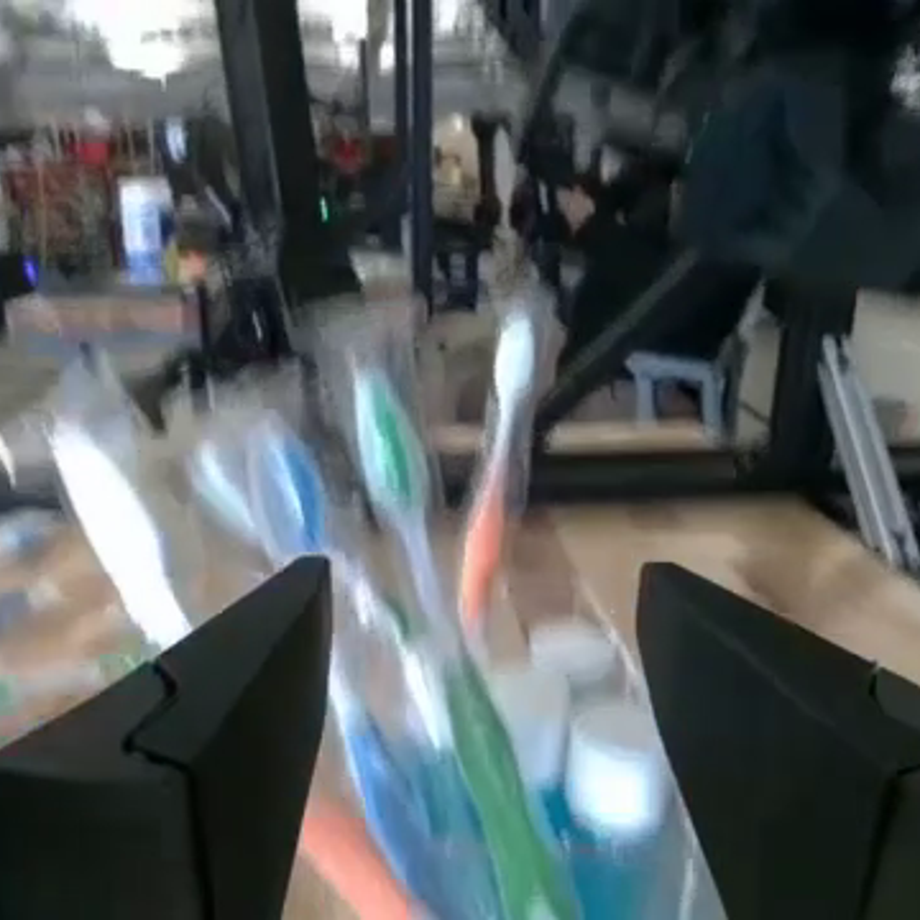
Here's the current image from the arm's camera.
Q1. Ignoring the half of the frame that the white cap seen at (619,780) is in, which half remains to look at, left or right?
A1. left

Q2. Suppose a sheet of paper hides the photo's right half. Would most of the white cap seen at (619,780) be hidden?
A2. yes

